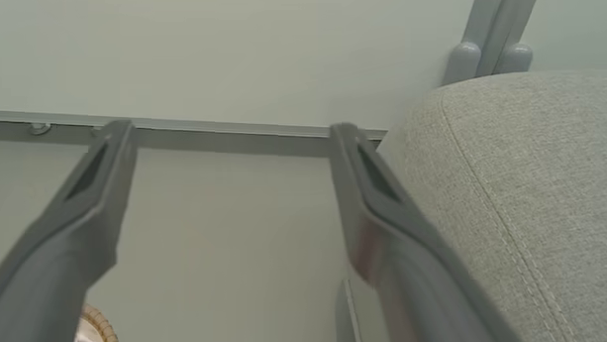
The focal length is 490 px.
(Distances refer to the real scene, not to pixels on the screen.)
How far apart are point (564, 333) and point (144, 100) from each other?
0.61 meters

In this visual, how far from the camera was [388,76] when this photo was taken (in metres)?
0.72

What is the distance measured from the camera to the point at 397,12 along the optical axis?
2.149 ft

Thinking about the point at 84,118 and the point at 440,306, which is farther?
the point at 84,118

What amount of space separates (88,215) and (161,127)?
2.319 ft

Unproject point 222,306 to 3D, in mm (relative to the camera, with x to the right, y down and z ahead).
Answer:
(-102, 167, 621)

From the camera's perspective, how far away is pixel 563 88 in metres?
0.41

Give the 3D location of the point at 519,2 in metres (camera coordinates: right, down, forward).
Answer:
(0.279, -0.220, 0.661)

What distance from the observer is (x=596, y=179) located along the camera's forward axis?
326 millimetres

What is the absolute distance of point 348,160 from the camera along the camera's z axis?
0.332 ft

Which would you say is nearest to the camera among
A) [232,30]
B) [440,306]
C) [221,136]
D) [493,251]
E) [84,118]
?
[440,306]

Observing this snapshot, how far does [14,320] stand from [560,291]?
0.28 m

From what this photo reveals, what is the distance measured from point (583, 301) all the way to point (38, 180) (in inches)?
28.18

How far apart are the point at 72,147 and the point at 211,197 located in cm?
26.9

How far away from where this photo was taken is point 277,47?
26.57 inches

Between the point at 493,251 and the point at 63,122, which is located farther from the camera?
the point at 63,122

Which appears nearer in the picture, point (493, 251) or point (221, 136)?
point (493, 251)

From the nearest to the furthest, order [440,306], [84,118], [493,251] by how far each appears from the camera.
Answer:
[440,306] < [493,251] < [84,118]

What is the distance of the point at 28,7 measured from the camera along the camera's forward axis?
598 mm

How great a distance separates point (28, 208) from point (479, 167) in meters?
0.62

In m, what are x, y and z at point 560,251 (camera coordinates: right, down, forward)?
(0.137, 0.042, 0.299)

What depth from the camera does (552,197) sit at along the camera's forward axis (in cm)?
32.2

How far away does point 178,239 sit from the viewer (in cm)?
68.4
